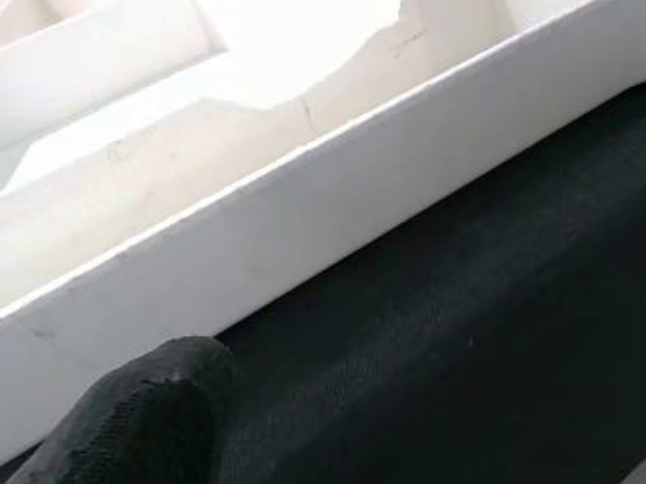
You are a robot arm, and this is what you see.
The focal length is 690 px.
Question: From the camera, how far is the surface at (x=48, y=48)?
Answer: 10.0 inches

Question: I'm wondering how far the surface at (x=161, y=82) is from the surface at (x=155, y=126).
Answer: 3.9 inches

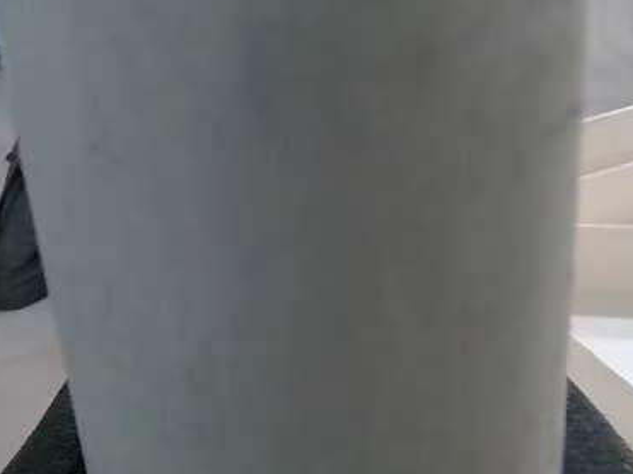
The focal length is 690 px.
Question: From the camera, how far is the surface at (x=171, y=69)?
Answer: 1.8 inches

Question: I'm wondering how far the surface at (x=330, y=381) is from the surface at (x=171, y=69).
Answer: 1.0 inches

